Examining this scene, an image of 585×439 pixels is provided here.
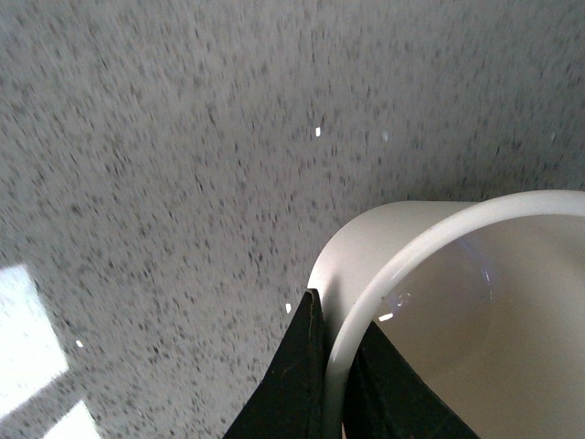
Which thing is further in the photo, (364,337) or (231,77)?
(231,77)

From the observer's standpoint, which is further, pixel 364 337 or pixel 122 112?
pixel 122 112

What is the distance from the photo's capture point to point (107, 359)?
6.75 inches

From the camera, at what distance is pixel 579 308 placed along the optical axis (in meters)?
0.117

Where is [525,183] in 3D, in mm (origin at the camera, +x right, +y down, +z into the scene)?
(120, -21, 187)

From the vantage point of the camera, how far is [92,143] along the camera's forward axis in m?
0.171

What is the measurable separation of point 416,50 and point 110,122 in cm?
15.4

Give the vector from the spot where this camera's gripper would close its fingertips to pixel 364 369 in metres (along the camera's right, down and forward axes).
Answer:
(0.005, 0.006, -0.032)

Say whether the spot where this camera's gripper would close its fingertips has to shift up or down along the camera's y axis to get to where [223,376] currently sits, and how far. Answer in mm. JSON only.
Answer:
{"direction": "down", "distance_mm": 52}

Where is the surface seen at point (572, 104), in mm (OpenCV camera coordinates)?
(145, -62, 187)

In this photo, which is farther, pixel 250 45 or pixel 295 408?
pixel 250 45

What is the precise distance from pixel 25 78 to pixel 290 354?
18.4 cm

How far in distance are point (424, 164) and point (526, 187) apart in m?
0.056

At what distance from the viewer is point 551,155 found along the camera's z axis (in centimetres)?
18.7

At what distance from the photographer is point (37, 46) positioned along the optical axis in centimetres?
17.0

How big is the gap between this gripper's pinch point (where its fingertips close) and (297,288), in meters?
0.077

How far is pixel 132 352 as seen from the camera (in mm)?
172

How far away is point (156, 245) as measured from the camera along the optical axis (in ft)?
0.565

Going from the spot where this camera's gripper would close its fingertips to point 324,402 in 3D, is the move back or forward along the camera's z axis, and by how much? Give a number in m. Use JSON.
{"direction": "back", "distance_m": 0.028}

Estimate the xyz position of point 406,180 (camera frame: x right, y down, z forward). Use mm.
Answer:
(57, -22, 181)

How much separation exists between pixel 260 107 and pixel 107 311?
12.1 centimetres

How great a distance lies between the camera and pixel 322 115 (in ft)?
0.583

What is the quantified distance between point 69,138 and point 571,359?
0.219m

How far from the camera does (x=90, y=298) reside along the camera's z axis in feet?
0.560
